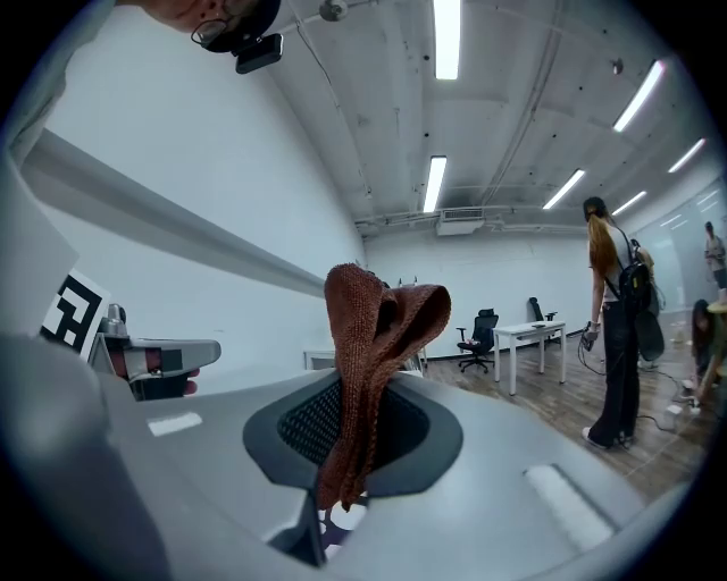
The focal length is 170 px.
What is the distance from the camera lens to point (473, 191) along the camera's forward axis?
2.803m

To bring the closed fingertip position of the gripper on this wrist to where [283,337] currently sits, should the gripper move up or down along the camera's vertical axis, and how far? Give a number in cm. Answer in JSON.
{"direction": "down", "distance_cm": 35.7}

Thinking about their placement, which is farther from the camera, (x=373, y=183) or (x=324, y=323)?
(x=373, y=183)

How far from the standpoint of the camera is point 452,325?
3.311m

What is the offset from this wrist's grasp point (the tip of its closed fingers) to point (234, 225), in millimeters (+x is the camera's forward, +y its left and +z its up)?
(647, 661, 375)

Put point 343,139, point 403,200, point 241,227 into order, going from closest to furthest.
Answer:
point 241,227, point 343,139, point 403,200

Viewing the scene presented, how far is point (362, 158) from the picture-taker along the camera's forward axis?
2154 mm

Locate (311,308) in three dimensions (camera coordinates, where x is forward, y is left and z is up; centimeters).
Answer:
(177.6, 53.2, -23.2)

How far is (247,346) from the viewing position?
91.3 cm

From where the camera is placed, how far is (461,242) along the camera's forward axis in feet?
11.754

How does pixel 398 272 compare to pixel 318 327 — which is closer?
pixel 318 327

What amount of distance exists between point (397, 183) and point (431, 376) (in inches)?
128.37

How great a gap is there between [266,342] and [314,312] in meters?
0.747

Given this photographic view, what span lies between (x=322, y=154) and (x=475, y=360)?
155.79 inches

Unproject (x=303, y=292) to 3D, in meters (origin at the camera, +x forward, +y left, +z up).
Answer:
(1.669, 0.581, -0.059)

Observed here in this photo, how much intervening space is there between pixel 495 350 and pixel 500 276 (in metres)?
2.165

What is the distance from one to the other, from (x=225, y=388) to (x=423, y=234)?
4.198 meters

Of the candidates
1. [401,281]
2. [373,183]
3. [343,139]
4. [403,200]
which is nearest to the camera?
[343,139]

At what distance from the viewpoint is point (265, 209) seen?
100.1 cm

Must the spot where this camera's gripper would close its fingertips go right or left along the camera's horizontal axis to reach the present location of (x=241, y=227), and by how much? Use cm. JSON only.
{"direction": "left", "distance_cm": 65.1}

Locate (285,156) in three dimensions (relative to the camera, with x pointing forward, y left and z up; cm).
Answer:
(123.0, 67.3, 115.6)

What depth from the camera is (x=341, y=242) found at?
250.7cm

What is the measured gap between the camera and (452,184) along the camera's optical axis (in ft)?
8.757

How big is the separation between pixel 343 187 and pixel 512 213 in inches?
148.88

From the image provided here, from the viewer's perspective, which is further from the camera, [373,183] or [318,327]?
[373,183]

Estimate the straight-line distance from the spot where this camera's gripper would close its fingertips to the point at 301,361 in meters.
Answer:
1.573

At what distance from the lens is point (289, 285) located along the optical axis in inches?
56.61
